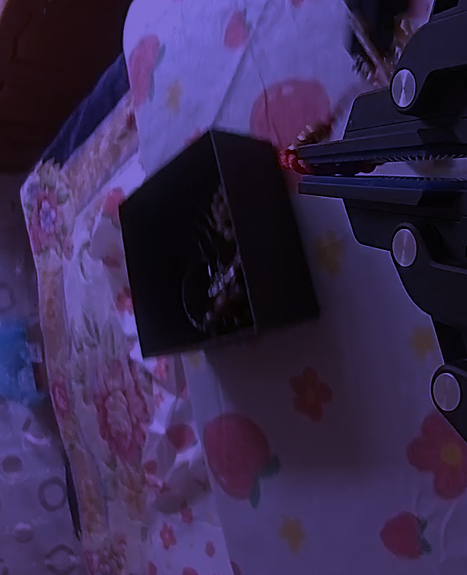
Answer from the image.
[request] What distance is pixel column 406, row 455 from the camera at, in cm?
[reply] 24.5
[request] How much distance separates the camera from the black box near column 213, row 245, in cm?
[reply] 35.1
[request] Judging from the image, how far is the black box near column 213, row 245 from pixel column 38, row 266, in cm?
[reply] 121.6
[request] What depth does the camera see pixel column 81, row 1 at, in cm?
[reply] 127.6
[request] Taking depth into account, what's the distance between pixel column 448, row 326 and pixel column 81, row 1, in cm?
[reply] 162.4
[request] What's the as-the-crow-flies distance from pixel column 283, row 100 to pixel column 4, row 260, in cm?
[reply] 202.0
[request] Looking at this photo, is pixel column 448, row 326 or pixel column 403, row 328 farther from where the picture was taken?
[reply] pixel column 403, row 328
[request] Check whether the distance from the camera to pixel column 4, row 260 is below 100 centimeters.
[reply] Nope
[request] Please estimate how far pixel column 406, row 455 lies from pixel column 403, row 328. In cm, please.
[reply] 7.7
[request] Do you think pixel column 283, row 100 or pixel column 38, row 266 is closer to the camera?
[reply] pixel column 283, row 100
